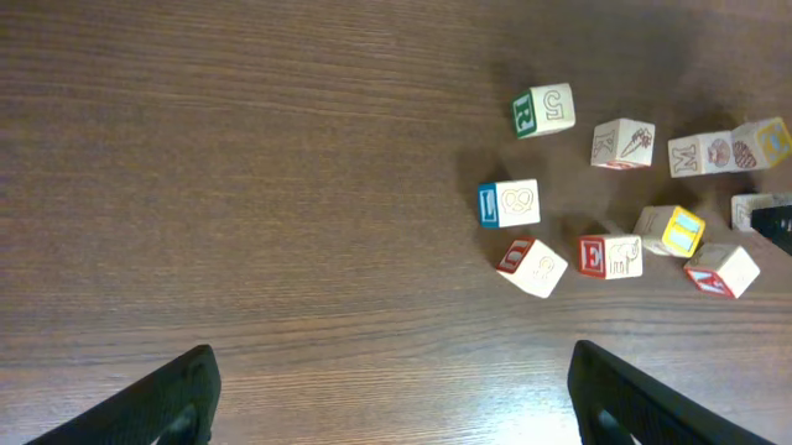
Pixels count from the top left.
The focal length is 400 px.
If you index the photo as a matrix with rows counted from the top, does the red-faced block at pixel (592,242) sit in an earlier row than the green-faced block at pixel (524,103)?
A. yes B. no
Answer: B. no
Looking at a transparency of this image from its reverse side, is the red-faced block at pixel (592,242) to the right or left?
A. right B. left
Answer: B. left
On a centred gripper, which side is a bumper pad against the red-faced block at pixel (592,242) least needed, right or left?
A. left B. right
Answer: A. left
